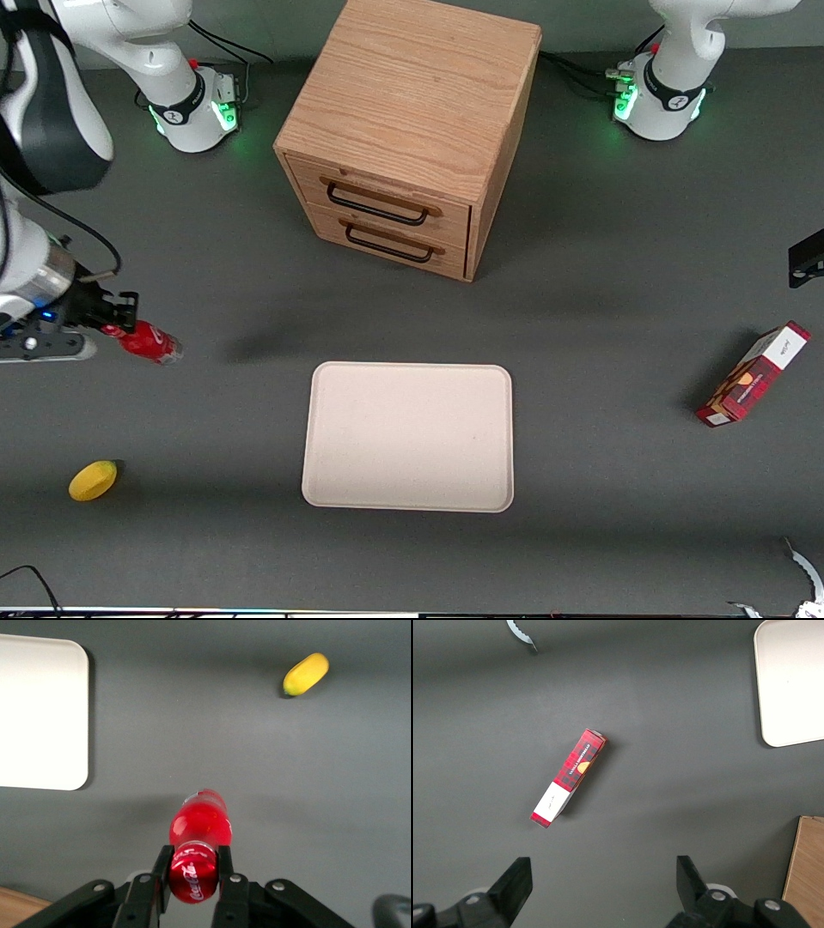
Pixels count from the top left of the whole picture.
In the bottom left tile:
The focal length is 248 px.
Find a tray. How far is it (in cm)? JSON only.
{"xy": [40, 716], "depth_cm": 44.9}
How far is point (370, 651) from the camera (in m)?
0.459
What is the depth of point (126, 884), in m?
0.107
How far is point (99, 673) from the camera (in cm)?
44.4
